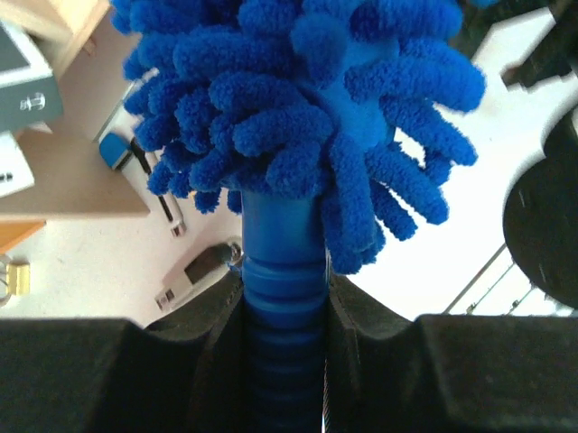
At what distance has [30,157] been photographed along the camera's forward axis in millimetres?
420

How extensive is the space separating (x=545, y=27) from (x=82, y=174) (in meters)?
0.571

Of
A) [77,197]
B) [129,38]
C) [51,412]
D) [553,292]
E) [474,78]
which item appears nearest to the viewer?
[51,412]

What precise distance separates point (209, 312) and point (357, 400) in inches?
1.58

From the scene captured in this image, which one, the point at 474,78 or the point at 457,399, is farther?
the point at 474,78

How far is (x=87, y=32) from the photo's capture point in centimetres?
25.1

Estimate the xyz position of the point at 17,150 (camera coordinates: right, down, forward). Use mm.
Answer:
(-179, -44, 232)

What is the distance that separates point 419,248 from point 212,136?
0.371 metres

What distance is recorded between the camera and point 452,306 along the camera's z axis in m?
0.401

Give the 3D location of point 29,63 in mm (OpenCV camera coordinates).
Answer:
(-161, -94, 217)

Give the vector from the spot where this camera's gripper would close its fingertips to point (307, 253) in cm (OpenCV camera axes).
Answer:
(0.7, -0.8, -5.3)

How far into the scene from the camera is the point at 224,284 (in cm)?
10.8

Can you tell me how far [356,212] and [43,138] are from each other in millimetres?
522

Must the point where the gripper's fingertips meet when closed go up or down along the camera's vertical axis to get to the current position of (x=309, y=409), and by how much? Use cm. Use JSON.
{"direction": "down", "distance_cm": 3.8}

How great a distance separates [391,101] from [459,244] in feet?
1.168

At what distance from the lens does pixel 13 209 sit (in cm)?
34.8

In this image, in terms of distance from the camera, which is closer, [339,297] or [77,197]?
[339,297]

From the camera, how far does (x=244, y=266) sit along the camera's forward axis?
10.2 cm

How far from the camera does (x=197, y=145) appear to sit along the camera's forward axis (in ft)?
0.286

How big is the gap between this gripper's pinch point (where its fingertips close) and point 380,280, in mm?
304

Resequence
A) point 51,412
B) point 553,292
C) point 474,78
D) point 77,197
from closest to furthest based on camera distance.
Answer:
1. point 51,412
2. point 474,78
3. point 553,292
4. point 77,197

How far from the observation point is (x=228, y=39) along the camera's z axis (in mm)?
78

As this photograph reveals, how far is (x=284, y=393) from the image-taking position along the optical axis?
99mm

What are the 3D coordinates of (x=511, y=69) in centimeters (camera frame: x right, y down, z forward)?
(12.0, -7.9, 18.9)

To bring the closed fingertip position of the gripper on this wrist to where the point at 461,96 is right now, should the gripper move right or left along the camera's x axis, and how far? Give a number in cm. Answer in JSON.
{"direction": "right", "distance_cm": 4.0}

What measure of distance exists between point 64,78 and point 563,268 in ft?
2.240
